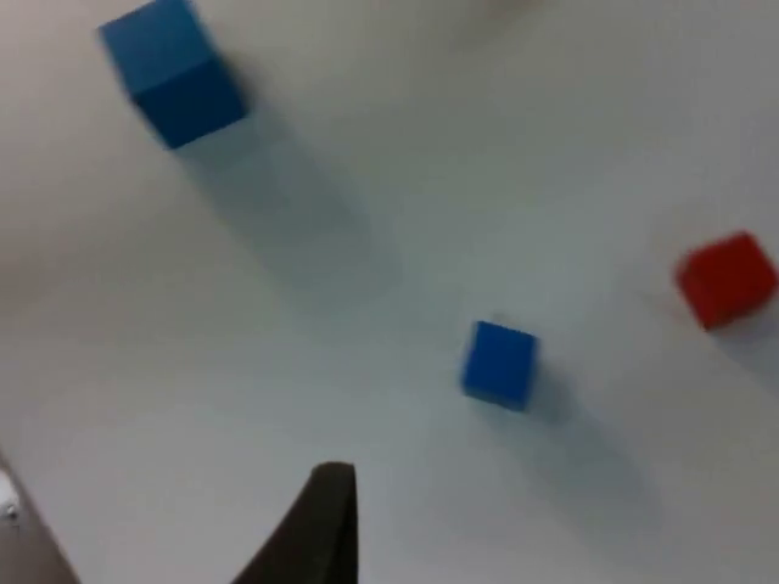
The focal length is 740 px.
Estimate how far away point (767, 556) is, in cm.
31.4
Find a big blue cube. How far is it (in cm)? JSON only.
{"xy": [174, 72], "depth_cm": 35.6}
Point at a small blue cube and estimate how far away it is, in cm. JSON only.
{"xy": [499, 363], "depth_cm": 32.0}
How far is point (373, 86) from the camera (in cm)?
40.7
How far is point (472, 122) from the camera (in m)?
0.40
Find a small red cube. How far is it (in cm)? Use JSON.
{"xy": [727, 278], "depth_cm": 32.6}
